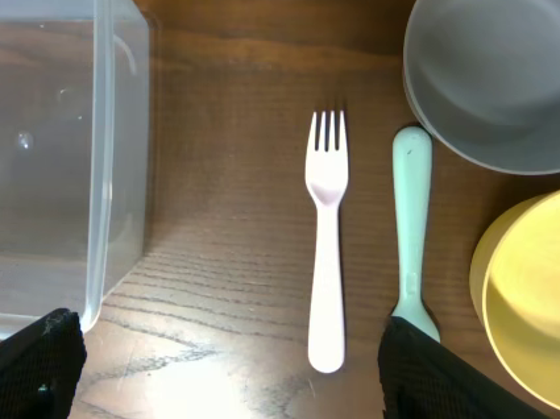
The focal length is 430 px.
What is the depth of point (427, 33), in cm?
25.1
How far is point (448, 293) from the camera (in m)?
0.259
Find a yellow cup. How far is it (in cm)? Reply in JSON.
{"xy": [559, 272], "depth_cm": 24.8}
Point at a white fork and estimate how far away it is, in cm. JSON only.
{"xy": [327, 160], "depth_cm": 26.0}
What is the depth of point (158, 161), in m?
0.278
